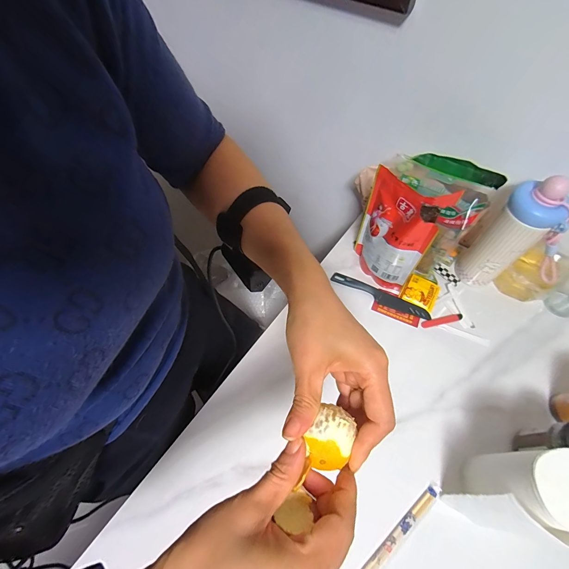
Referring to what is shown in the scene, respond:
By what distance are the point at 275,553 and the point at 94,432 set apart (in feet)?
0.623

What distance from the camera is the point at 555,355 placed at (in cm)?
53.9

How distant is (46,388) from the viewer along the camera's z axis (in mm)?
151

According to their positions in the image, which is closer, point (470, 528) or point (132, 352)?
point (132, 352)

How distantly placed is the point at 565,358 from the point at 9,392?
2.414 feet

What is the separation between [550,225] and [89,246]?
1.911ft

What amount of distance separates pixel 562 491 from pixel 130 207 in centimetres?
48.7

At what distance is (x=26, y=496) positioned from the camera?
0.245 metres

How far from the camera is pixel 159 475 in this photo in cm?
45.8

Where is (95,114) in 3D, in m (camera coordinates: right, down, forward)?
(-0.099, -0.089, 0.160)

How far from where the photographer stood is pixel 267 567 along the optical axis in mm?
158

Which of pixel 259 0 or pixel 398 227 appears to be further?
pixel 259 0

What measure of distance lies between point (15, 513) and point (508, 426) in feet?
1.992

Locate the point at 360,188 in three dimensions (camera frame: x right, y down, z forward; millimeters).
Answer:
(154, -195, 624)

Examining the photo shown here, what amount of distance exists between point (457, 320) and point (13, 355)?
2.041 feet

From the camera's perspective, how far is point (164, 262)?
20.9 centimetres

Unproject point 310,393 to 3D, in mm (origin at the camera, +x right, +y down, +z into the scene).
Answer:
(19, 77, 217)

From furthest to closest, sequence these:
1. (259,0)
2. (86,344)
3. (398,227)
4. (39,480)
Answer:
(259,0)
(398,227)
(39,480)
(86,344)

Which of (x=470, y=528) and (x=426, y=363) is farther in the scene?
(x=426, y=363)

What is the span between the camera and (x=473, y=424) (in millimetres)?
483

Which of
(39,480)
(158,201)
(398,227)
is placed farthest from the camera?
(398,227)

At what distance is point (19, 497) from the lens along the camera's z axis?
0.794 ft

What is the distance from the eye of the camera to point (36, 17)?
13.4cm
